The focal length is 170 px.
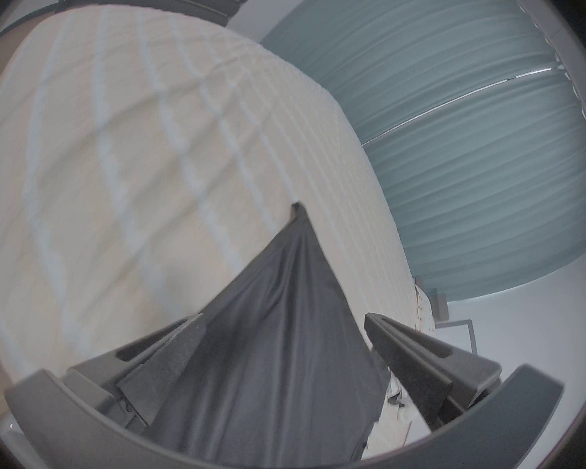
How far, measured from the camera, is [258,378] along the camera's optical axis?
0.494 ft

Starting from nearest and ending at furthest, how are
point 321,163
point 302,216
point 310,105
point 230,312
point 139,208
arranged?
point 139,208 → point 230,312 → point 302,216 → point 321,163 → point 310,105

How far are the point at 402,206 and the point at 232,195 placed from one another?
1.53 m

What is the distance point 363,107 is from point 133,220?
163.4 centimetres

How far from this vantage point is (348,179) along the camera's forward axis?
567 mm

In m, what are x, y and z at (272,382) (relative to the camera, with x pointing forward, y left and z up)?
(0.160, 0.021, -0.167)

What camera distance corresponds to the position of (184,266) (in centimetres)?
13.8

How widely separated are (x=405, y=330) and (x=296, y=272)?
0.18 m

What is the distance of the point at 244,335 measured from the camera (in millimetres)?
156

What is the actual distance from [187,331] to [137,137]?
186mm

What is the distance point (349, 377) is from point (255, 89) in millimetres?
620

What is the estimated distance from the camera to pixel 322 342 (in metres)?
0.24

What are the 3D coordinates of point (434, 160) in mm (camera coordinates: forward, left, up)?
(1065, -1091, 565)

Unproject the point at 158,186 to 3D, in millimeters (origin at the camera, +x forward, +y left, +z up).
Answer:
(133, 125, 45)

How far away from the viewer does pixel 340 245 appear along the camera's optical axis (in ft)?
1.22

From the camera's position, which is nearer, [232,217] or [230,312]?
[230,312]

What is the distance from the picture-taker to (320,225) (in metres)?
0.33

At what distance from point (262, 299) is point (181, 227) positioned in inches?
4.46

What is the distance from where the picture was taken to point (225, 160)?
20.1 cm

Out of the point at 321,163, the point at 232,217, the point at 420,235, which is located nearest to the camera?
the point at 232,217

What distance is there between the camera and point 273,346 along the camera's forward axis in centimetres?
17.6

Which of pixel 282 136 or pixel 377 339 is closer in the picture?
pixel 377 339

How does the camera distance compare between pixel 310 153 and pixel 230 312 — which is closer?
pixel 230 312
